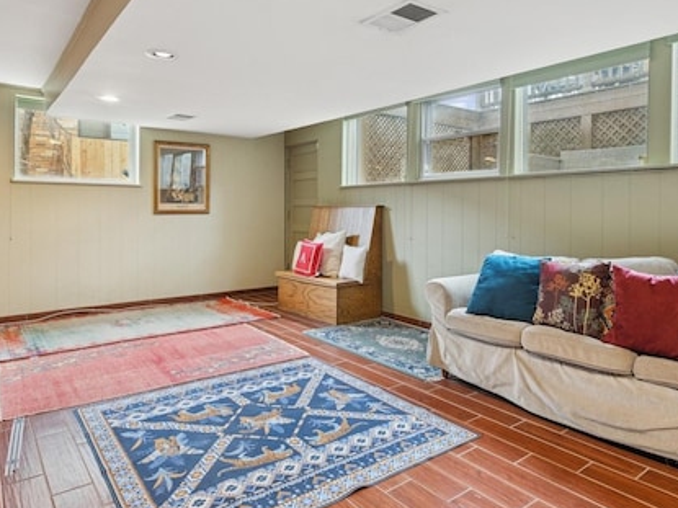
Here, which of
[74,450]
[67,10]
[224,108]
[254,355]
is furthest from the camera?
[224,108]

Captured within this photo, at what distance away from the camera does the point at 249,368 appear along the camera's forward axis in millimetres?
3551

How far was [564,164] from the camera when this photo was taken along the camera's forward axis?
11.7 feet

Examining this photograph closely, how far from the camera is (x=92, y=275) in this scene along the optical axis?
5595 mm

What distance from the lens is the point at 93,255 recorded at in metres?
5.59

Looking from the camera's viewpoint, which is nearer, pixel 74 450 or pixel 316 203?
pixel 74 450

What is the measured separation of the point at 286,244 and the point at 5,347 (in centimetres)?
361

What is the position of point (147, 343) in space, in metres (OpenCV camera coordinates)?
(-1.63, 0.76, 4.24)

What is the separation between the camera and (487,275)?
10.1 ft

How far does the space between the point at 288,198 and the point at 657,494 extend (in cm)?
569

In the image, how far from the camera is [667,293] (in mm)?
2276

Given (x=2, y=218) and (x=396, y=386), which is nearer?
(x=396, y=386)

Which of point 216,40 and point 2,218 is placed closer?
point 216,40

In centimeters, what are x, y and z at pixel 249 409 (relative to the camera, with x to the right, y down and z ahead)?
(-51, 89, 283)

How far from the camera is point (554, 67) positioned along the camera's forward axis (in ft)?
11.7

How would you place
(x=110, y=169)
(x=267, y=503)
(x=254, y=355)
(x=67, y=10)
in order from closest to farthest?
(x=267, y=503) → (x=67, y=10) → (x=254, y=355) → (x=110, y=169)

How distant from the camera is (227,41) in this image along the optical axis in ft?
9.37

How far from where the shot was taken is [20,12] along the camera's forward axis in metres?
3.09

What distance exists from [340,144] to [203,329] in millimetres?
2651

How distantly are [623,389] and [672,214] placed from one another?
4.38 feet

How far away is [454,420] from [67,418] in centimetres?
215

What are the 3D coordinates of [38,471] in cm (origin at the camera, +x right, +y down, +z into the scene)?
(-134, 97, 226)

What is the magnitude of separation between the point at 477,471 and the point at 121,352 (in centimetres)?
301
